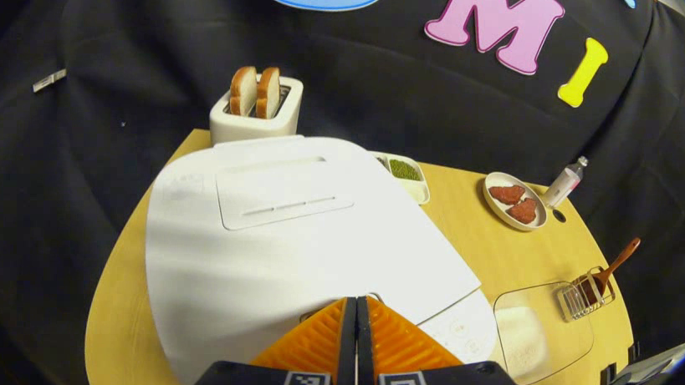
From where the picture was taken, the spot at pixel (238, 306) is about 138 mm away.
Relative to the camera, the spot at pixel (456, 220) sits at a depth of 527 mm.
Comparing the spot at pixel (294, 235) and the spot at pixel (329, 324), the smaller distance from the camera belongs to the spot at pixel (329, 324).
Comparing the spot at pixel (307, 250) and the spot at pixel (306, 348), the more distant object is the spot at pixel (307, 250).
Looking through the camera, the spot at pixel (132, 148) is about 589 mm away.
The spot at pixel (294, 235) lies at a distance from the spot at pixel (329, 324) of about 85 mm.
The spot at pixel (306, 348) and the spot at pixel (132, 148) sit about 803 mm from each other.
